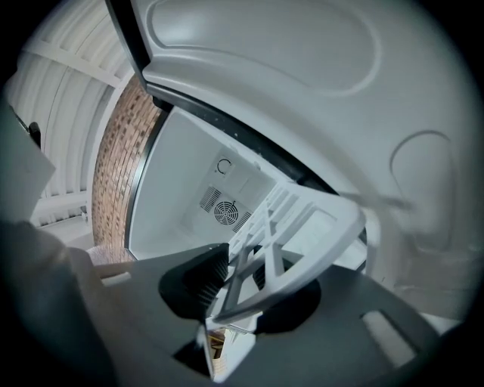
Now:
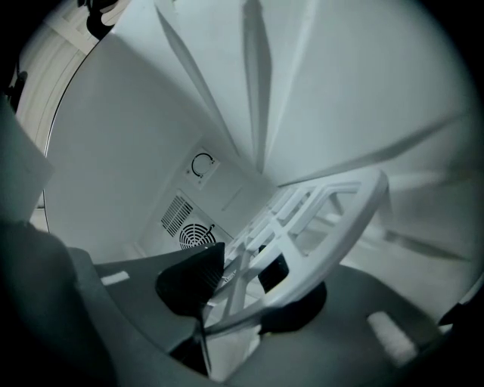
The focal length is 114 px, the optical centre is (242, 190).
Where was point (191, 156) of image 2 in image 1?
[216, 161]
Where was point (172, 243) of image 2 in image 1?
[208, 215]
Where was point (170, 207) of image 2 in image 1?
[205, 194]
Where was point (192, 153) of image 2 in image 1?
[216, 159]
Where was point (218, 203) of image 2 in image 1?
[236, 188]
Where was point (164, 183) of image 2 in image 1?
[200, 179]
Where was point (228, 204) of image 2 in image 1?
[242, 188]
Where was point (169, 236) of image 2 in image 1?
[206, 212]
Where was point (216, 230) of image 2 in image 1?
[237, 204]
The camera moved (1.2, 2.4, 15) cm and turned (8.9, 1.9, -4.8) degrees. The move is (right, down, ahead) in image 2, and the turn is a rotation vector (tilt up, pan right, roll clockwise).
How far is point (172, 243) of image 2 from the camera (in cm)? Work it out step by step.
In image 1: (208, 215)
Lens distortion: too large to triangulate
Depth by eye ≈ 21.7 cm
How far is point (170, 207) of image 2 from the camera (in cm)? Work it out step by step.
In image 1: (205, 194)
Lens distortion: too large to triangulate
Depth by eye ≈ 21.9 cm
